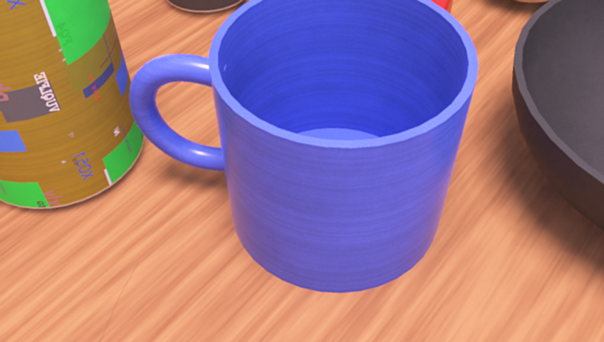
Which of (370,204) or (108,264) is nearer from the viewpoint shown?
(370,204)

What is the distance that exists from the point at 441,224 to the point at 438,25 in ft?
0.270

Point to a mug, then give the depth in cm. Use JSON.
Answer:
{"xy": [327, 92], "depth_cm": 27.1}

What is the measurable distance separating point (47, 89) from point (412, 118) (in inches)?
5.62

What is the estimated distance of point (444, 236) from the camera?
0.821ft

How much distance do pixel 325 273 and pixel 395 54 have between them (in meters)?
0.091

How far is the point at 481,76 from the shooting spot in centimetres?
31.6

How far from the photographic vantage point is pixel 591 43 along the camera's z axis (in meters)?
0.289

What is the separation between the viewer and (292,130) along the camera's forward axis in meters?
0.282

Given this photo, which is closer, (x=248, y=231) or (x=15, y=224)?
(x=248, y=231)

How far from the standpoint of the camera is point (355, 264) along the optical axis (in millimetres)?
220

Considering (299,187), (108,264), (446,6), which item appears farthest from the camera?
(446,6)

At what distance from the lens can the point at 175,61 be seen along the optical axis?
0.707ft

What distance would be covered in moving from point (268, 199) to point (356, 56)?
8.3cm

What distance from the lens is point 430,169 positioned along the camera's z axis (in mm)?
195

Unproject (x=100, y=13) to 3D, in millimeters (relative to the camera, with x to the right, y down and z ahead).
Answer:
(-73, -57, 225)

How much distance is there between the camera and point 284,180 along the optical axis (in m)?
0.191

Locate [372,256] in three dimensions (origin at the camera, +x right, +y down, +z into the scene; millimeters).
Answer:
(25, 30, 218)
